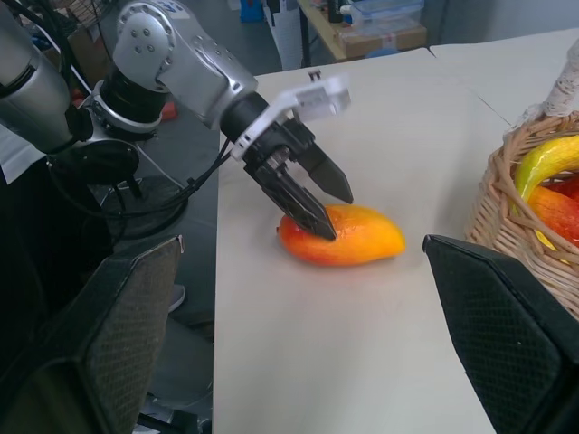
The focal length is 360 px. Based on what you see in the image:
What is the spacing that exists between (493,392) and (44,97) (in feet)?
1.108

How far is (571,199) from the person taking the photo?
0.285 m

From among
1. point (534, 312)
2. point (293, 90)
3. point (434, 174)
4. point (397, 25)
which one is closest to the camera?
point (534, 312)

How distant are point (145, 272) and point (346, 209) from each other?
0.242 m

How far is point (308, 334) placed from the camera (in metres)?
0.279

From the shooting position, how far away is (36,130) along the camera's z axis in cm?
29.5

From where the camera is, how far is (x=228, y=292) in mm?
315

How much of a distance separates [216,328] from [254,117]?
172 millimetres

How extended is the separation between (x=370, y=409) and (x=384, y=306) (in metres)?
0.079

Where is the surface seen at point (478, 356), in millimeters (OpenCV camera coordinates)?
(41, 30, 75)

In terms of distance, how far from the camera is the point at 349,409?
23.7cm

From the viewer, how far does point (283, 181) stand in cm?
27.1

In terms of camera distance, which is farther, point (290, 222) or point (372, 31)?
point (372, 31)

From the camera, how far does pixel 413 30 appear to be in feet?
3.331

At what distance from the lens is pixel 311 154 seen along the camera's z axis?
0.307m

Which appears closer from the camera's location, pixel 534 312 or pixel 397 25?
pixel 534 312

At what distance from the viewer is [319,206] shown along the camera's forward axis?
27.9 centimetres

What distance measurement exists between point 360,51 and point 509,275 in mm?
1099

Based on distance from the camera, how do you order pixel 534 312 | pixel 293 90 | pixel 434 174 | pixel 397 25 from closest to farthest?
pixel 534 312 → pixel 293 90 → pixel 434 174 → pixel 397 25

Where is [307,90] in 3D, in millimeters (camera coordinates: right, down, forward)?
(16, -92, 259)

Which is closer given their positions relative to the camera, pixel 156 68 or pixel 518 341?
pixel 518 341

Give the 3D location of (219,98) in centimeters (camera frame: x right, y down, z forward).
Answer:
(-5.1, -9.3, 27.9)

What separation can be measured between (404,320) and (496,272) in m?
0.220
